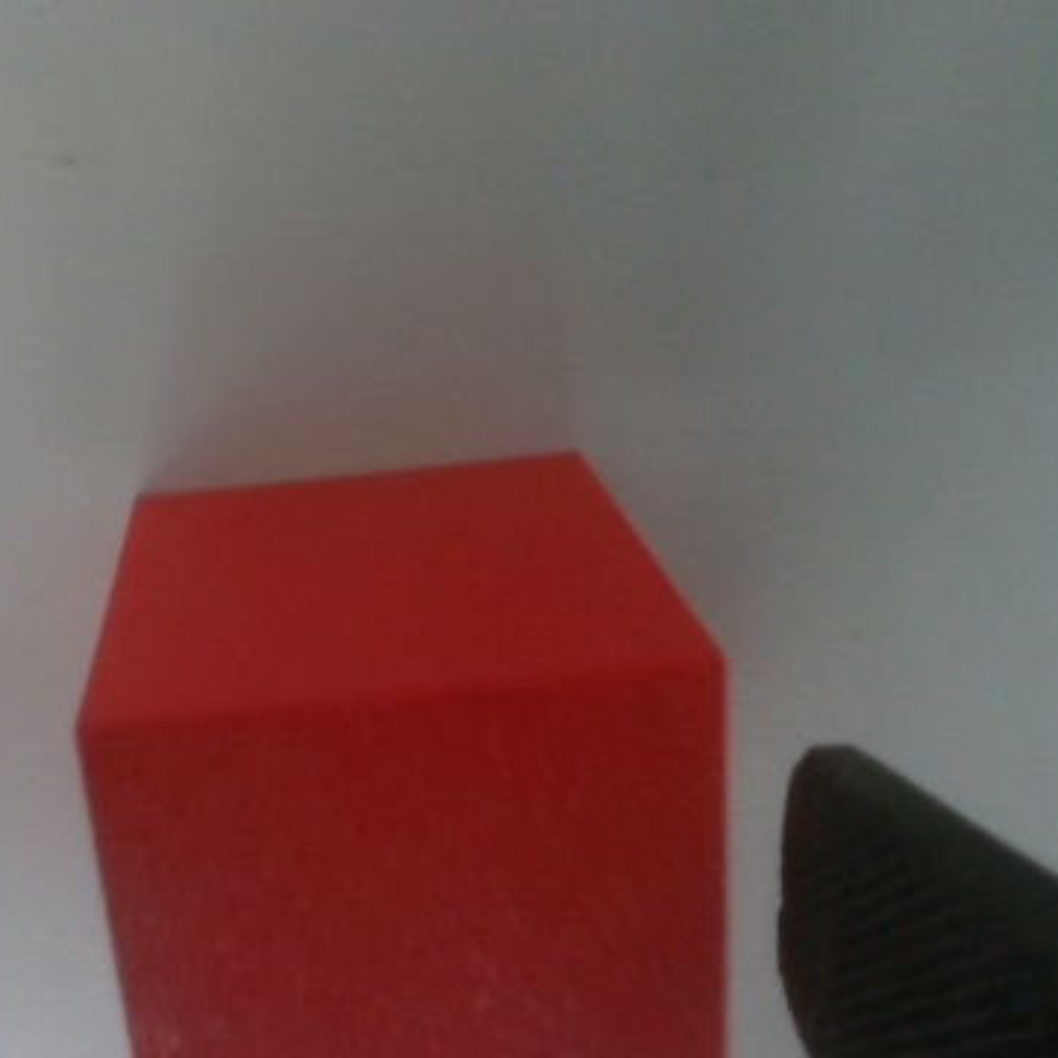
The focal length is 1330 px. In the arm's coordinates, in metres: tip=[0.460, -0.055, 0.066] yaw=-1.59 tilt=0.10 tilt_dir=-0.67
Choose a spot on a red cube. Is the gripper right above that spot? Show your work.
Red cube: at (404, 750)
Going straight down, the gripper lands at: (406, 855)
Error right in the image: about 0.000 m
Error up in the image: about 0.018 m
Image right, in the arm's axes = (cos(yaw), sin(yaw)) = (cos(-1.59), sin(-1.59)) = (-0.019, -1.000)
Image up, in the arm's axes = (-sin(yaw), cos(yaw)) = (1.000, -0.019)
Move = error right * image right + error up * image up = 0.000 * (-0.019, -1.000) + 0.018 * (1.000, -0.019) = (0.018, 0.000) m
Goal = tip + move = (0.460, -0.055) + (0.018, 0.000) = (0.478, -0.055) m
Distance to move = sqrt(0.018^2 + 0.000^2) = 0.018 m
Lined up (within 0.02 m)? 0.018 < 0.02, so yes
